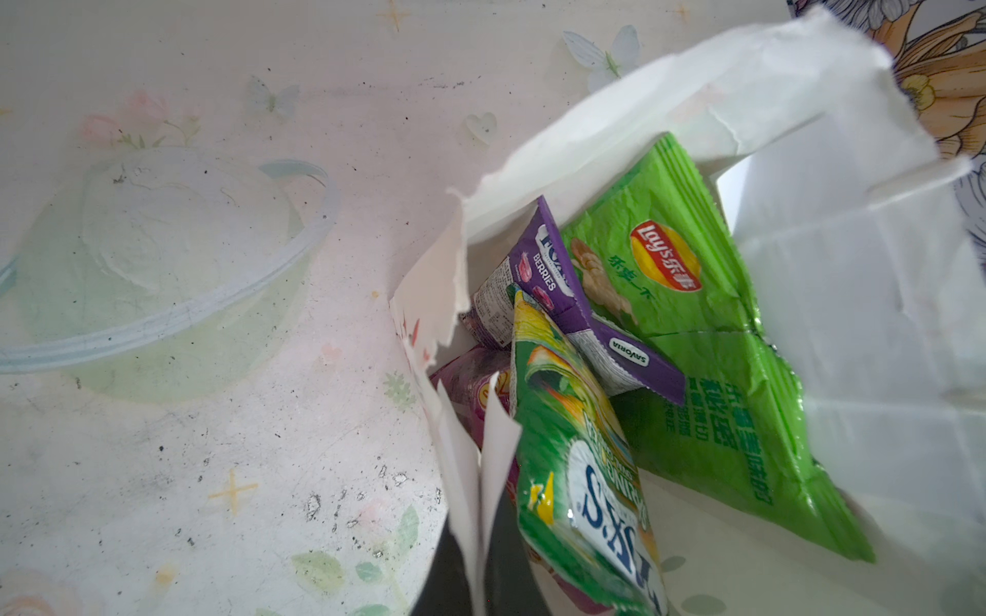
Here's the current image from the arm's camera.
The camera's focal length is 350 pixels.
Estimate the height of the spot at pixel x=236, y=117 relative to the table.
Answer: 0.000 m
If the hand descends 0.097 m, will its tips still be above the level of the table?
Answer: Yes
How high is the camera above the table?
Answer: 0.325 m
